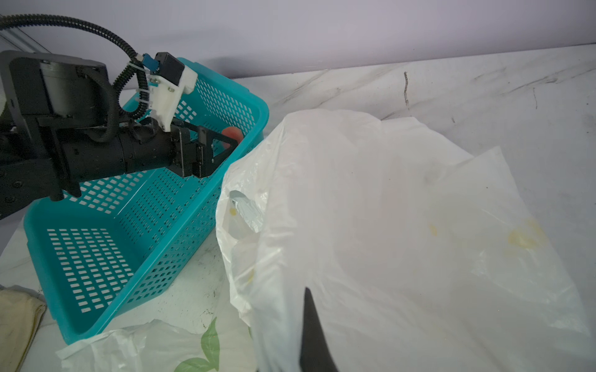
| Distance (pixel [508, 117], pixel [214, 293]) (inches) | 20 |
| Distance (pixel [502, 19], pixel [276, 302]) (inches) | 19 |
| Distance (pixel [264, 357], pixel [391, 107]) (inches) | 15 |
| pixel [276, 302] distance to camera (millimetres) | 83 |
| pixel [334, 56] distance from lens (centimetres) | 42 |
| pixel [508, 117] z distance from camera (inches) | 12 |
